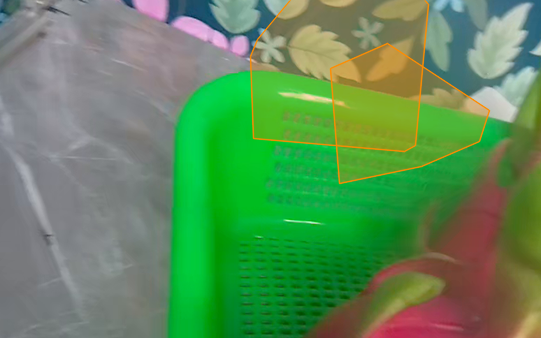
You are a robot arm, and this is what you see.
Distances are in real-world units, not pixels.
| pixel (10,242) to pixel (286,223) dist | 0.177 meters |
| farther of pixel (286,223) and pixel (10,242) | pixel (286,223) |
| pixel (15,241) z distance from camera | 0.297 meters |
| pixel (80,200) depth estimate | 0.329 meters |
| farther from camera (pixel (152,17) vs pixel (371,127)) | pixel (152,17) |
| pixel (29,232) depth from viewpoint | 0.304 meters |
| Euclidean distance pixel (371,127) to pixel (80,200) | 0.201 meters |
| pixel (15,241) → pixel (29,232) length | 0.009 meters |
